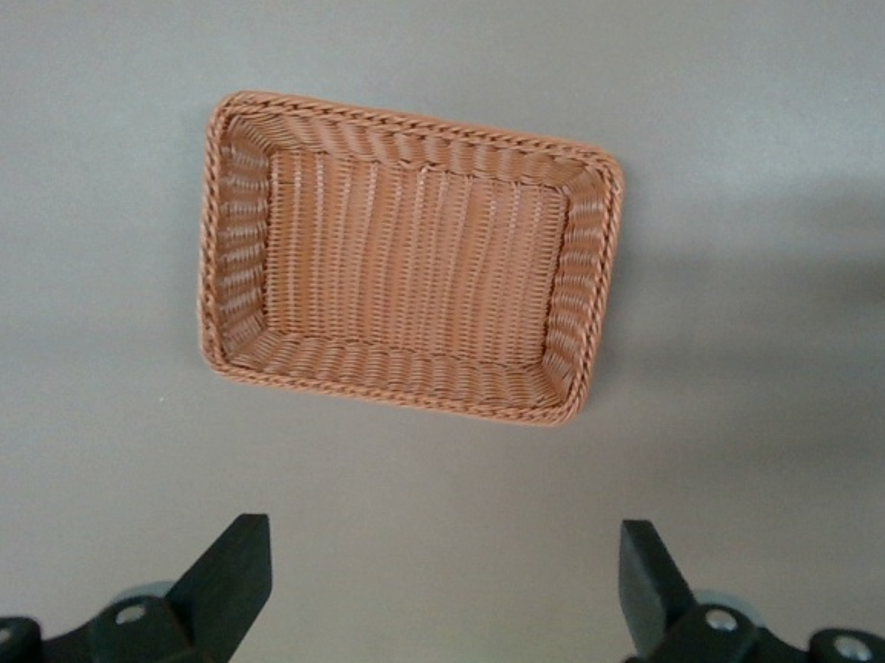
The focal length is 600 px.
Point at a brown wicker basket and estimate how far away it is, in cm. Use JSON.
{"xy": [398, 258], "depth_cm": 56.1}
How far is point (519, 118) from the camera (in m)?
0.54
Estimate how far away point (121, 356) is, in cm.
58.3
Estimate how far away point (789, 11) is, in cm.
52.4
